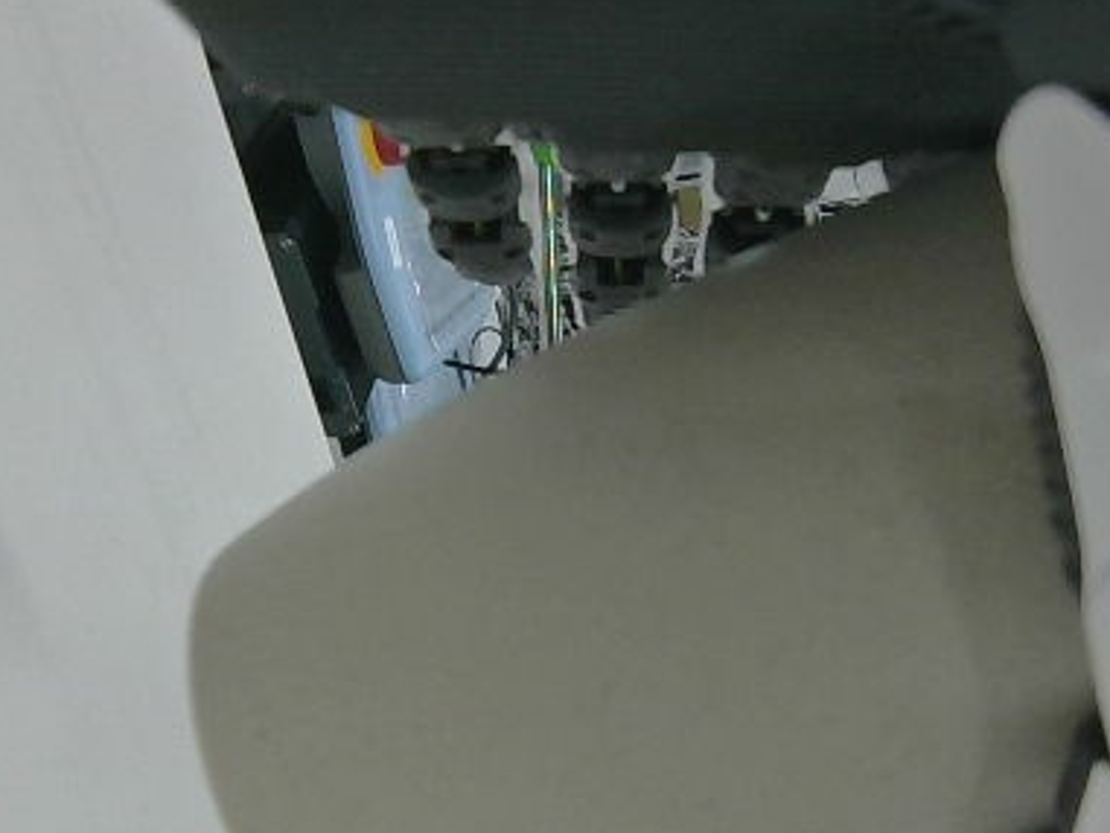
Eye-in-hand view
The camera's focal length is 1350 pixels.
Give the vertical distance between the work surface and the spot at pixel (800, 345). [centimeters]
21.6
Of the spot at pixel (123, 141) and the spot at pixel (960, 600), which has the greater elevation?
spot at pixel (960, 600)
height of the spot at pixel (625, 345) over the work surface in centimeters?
20.1
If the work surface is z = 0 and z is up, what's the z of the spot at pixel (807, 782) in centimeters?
21.3
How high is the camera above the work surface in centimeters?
21.8
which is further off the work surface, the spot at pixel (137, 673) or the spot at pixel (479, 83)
spot at pixel (479, 83)
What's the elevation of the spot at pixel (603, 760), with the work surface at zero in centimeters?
19.7
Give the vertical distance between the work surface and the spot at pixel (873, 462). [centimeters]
22.1
